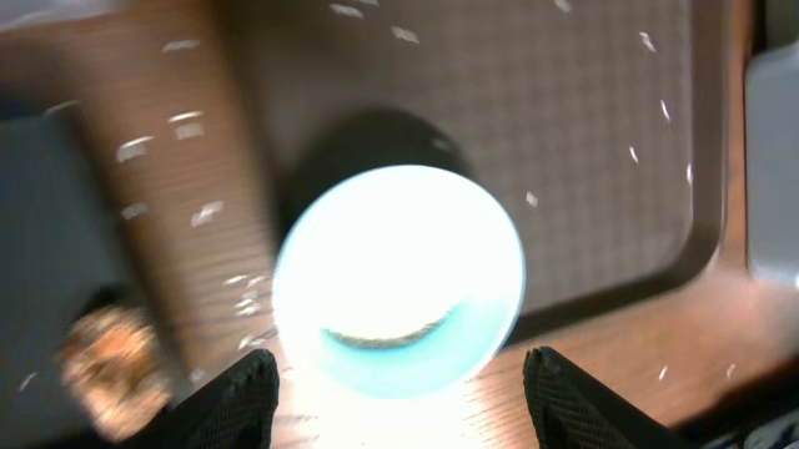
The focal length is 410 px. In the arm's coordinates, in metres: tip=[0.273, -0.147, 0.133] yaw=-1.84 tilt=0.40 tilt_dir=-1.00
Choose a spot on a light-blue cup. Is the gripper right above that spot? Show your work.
Light-blue cup: pixel (406, 223)
Where the gripper would land: (335, 246)
Error right in the image ≈ 0.040 m
Error up in the image ≈ 0.012 m
Image right, in the arm's axes = (cos(yaw), sin(yaw)) = (cos(-1.84), sin(-1.84)) = (-0.266, -0.964)
Image up, in the arm's axes = (-sin(yaw), cos(yaw)) = (0.964, -0.266)
Move = error right × image right + error up × image up = 0.040 × (-0.266, -0.964) + 0.012 × (0.964, -0.266) = (0.001, -0.042) m
Goal = tip + move = (0.273, -0.147) + (0.001, -0.042) = (0.274, -0.189) m
Distance to move = √(0.001² + (-0.042)²) = 0.042 m
Lined up (within 0.02 m)? 0.042 ≥ 0.02, so no
